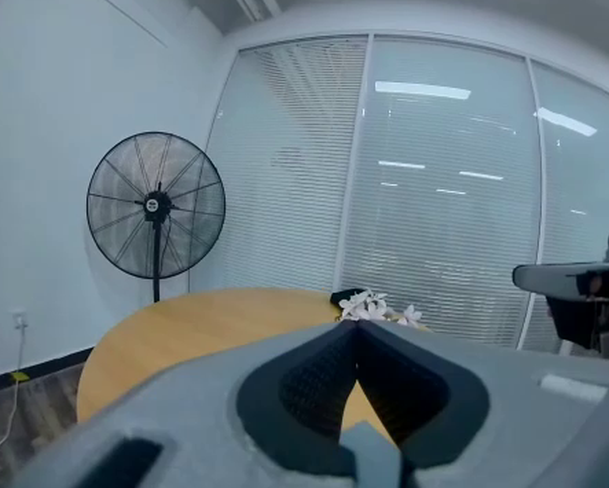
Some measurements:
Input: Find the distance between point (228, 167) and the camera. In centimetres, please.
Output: 133.6 centimetres
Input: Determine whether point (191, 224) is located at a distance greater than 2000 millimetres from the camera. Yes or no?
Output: No
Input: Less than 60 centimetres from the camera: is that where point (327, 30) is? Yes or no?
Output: No
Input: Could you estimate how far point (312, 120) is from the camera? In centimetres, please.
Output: 110.8 centimetres
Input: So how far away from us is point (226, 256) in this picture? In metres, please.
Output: 1.367 metres
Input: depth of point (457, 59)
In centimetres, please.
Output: 73.9 centimetres
